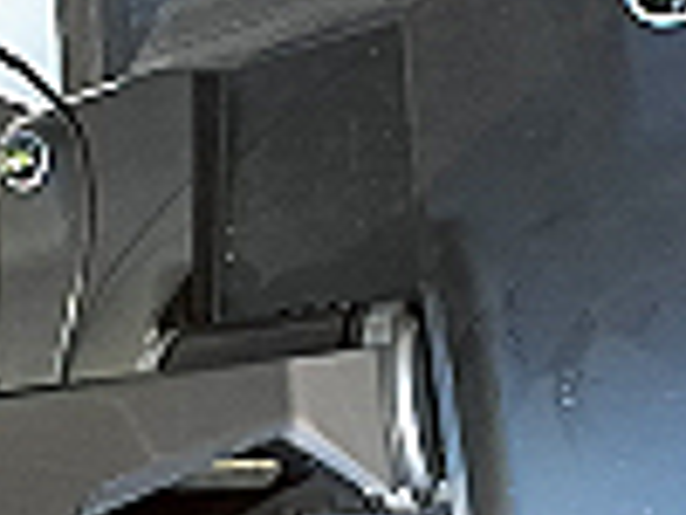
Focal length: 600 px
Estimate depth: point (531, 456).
About 37.0 centimeters from the camera.
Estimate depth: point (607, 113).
About 40.0 centimeters from the camera.
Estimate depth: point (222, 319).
About 48.8 centimeters from the camera.
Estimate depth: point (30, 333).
About 53.0 centimeters from the camera.
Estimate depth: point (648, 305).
About 36.7 centimeters from the camera.
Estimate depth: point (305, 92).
About 53.3 centimeters from the camera.
